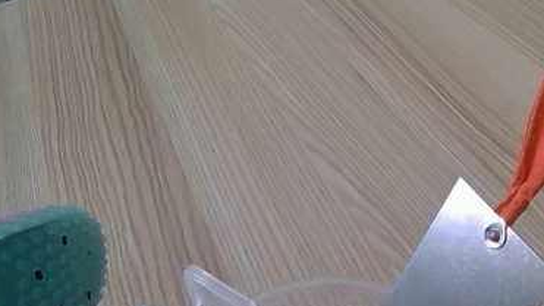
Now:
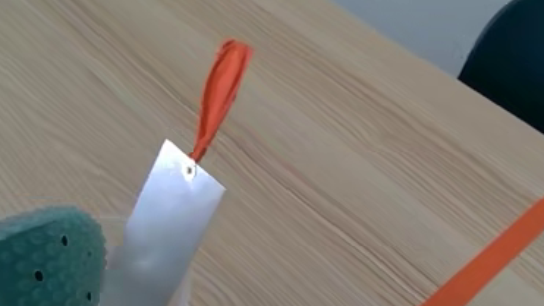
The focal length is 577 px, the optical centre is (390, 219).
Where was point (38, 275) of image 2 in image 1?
on the gripper
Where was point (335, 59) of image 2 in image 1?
out of view
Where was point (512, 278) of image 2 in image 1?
out of view
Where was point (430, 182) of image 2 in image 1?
out of view
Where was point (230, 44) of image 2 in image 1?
out of view
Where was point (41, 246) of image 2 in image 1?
on the gripper
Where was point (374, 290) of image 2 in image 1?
out of view
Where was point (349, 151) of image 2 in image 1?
out of view
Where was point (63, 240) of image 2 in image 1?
on the gripper
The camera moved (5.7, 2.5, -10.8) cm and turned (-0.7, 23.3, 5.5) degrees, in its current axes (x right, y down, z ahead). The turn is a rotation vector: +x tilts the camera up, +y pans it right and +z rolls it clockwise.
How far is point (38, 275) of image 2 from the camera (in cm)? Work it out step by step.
Same point in image 1: it moves with the camera, so can't triangulate
Estimated depth: about 9.3 cm
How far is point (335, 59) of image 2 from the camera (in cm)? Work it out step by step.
Same point in image 1: out of view, so can't triangulate
Estimated depth: about 54.2 cm
